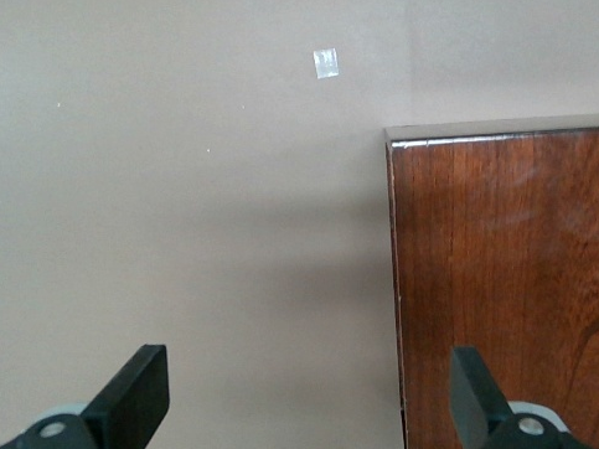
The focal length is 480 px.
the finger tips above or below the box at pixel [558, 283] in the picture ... below
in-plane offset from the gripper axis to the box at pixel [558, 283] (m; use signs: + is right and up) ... [0.16, -0.03]
